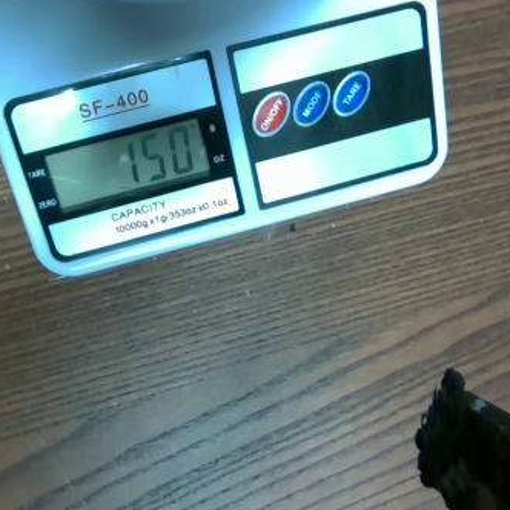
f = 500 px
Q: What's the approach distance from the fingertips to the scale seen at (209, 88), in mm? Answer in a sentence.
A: The scale seen at (209, 88) lies ahead of the gripper tips, along the gripper axis, by 96 millimetres.
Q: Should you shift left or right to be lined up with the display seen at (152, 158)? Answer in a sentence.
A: To grasp the display seen at (152, 158), the jaws have to slide left.
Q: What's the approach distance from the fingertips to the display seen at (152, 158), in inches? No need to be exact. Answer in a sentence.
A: Looking down the gripper's axis, the fingertips are behind the display seen at (152, 158) by 4 inches.
